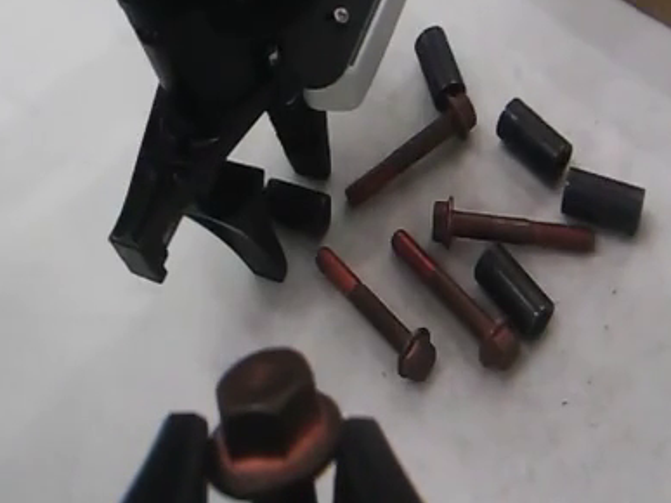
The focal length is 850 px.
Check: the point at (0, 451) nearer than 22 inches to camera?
Yes.
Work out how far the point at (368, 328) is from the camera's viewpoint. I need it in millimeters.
~390 millimeters.
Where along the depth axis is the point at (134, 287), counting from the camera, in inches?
~16.6 inches.
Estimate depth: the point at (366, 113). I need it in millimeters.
~445 millimeters.
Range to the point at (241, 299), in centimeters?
~40.9 centimeters.
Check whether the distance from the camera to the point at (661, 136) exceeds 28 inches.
No.
